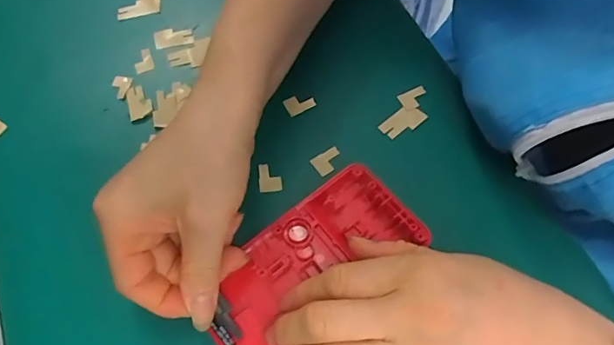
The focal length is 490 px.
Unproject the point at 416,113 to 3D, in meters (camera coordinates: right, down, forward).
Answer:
(0.067, -0.037, 0.314)

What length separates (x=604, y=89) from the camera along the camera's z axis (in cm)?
22.0

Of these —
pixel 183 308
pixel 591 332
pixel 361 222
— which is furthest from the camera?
pixel 361 222

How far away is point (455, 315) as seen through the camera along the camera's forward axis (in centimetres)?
20.3

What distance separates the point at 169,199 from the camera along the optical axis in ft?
0.719

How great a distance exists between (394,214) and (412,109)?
3.11 inches

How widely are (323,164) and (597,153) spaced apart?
139mm

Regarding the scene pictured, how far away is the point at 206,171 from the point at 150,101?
0.392 ft

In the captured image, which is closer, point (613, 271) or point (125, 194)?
point (125, 194)

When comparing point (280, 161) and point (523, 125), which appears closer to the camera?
point (523, 125)

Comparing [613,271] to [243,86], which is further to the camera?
[613,271]

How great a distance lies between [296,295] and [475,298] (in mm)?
84

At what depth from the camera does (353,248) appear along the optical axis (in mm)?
249

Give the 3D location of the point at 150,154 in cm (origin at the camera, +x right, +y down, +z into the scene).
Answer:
(-7.4, -0.9, 22.6)

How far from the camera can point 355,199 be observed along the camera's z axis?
0.288 m

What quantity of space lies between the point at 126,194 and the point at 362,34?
0.190 metres

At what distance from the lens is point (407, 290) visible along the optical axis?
21.1cm

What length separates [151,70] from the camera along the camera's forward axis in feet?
1.084

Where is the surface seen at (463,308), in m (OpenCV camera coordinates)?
(0.063, 0.055, 0.205)

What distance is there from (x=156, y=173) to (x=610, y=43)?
8.41 inches

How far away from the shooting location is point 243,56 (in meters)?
0.237

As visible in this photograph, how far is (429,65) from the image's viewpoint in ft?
1.081

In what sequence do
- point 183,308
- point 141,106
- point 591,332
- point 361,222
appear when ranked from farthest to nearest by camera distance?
point 141,106 > point 361,222 > point 183,308 > point 591,332
